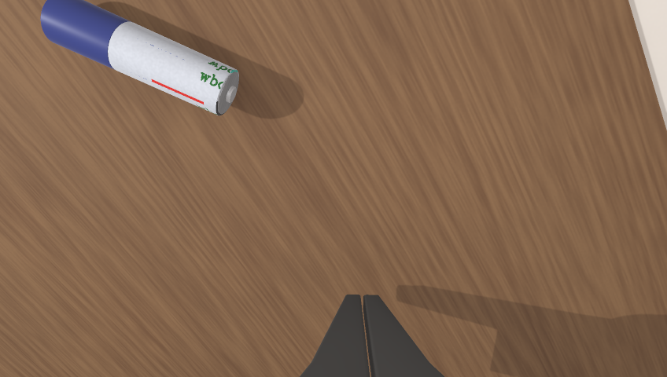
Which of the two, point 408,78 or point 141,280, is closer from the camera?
point 408,78

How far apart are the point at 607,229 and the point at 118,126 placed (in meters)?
0.17

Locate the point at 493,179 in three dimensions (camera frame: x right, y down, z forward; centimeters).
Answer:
(5.2, -0.3, 10.9)

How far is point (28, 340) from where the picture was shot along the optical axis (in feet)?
0.49

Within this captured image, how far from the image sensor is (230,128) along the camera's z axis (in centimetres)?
11.0

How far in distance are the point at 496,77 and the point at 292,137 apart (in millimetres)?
64

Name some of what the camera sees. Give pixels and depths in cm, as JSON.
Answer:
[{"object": "battery", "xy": [140, 53], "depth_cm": 9.0}]

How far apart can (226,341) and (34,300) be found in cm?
8.2

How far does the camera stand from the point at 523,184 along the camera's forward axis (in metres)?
0.11

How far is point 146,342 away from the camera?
145mm

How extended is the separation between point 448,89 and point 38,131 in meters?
0.14

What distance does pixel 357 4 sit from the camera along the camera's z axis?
94mm

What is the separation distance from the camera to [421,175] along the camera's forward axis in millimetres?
110

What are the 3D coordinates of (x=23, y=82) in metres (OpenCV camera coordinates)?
(-0.100, -0.034, 0.109)

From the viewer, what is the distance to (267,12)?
9.7 cm

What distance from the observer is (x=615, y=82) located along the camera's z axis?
9.6 cm

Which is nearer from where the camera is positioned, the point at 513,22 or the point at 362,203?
the point at 513,22

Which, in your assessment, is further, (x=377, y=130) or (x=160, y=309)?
(x=160, y=309)
